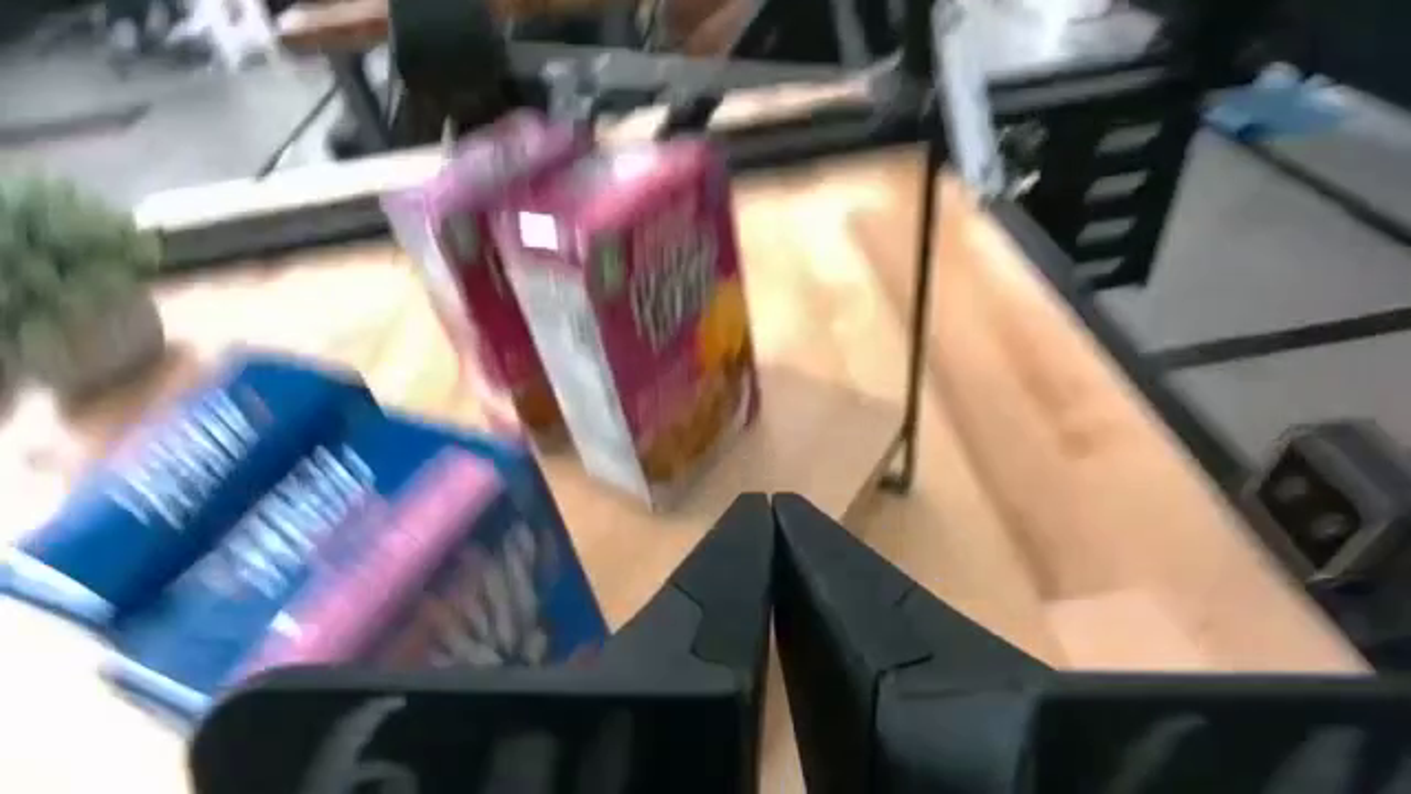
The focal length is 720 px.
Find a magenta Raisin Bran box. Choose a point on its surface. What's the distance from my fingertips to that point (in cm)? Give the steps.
Where the fingertips would meet: pixel (776, 528), depth ≈ 11.0 cm
Magenta Raisin Bran box: pixel (614, 239), depth ≈ 22.0 cm
Forward = object depth - fingertip depth = 22.0 - 11.0 = 11.0 cm
Right of the fingertips ≈ -4.0 cm
Down from the fingertips ≈ -6.9 cm
Straight-line distance = √(forward² + right² + down²) = √(11.0² + (-4.0)² + (-6.9)²) = 13.6 cm
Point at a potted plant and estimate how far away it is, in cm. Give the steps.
Position in the image: (80, 320)
Opposite edges: (82, 195), (82, 395)
Span in the image = 395 - 195 = 200 px
True span ≈ 13.2 cm
Depth = focal length · true span / span in the image = 720 · 13.2 / 200 = 47.5 cm
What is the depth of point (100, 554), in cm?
14.4
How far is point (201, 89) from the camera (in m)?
4.37
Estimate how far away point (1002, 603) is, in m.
0.29
